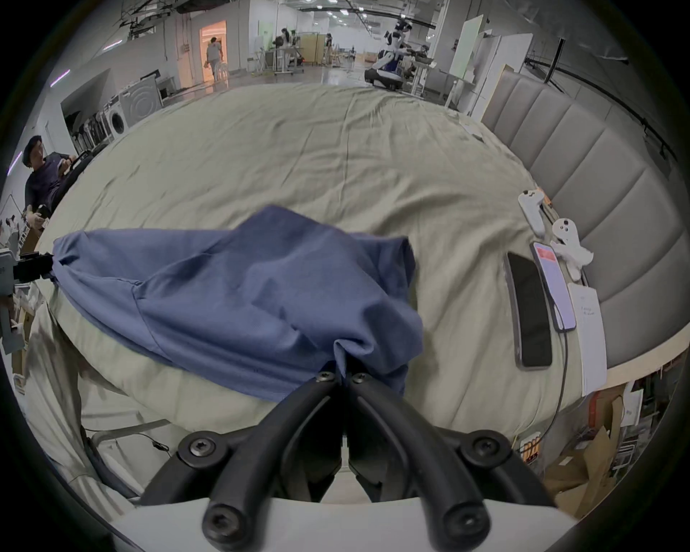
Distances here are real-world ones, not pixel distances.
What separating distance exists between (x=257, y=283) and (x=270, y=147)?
277 millimetres

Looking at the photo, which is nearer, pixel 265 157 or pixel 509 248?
pixel 509 248

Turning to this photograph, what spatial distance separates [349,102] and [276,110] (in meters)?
0.226

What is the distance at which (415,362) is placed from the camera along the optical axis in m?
0.161

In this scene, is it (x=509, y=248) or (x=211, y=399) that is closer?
(x=211, y=399)

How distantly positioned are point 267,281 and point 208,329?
0.060 meters

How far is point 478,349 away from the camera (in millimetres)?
170

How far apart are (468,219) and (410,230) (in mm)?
112

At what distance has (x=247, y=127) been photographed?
0.337 metres

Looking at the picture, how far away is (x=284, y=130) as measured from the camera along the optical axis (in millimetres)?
332

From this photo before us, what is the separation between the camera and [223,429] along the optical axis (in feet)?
0.370

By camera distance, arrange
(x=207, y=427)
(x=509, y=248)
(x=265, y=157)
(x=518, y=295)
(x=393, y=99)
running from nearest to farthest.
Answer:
(x=207, y=427)
(x=518, y=295)
(x=509, y=248)
(x=265, y=157)
(x=393, y=99)

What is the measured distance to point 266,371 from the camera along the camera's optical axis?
131 mm

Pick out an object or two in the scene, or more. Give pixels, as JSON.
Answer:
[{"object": "padded grey headboard", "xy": [598, 185]}]

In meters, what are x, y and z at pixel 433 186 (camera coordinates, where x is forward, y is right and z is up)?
(0.283, 0.139, 0.142)

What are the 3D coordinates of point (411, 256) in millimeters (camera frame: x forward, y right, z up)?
(199, 67, 21)

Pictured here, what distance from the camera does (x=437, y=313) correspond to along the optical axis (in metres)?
0.184

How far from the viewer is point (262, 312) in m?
0.141
